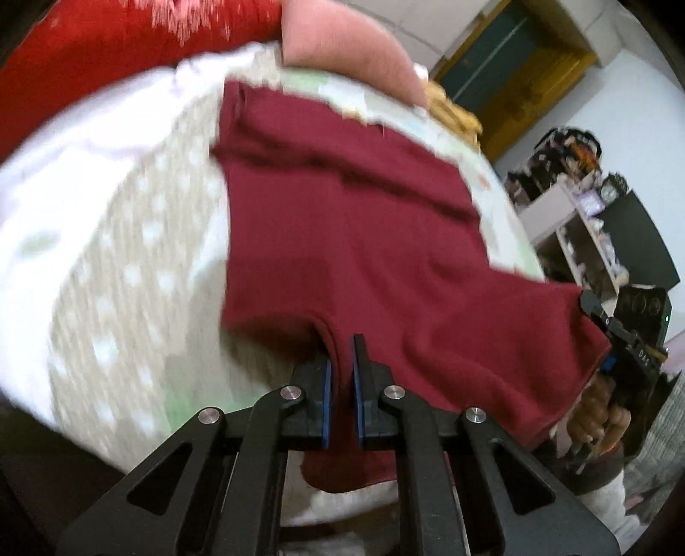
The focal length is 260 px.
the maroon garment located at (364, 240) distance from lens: 25 centimeters
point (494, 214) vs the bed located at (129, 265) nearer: the bed located at (129, 265)
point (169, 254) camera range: 17 centimeters
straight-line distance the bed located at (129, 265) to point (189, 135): 17 centimeters
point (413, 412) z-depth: 7 centimeters
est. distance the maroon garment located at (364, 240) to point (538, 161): 245 centimeters
